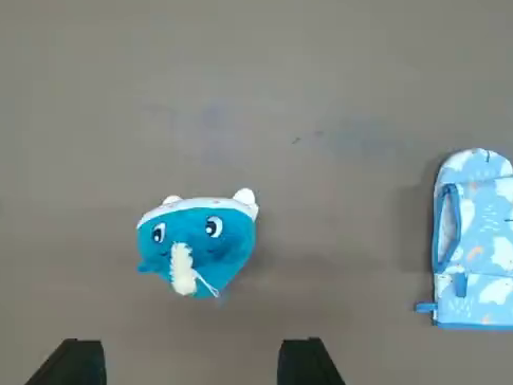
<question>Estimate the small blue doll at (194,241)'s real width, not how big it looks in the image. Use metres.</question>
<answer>Approximately 0.133 m.</answer>
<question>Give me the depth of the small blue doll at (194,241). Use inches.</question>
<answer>Approximately 17.3 in.</answer>
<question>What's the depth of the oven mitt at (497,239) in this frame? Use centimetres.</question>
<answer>Approximately 56.0 cm.</answer>
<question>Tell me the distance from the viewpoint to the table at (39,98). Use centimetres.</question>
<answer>Approximately 60.3 cm.</answer>
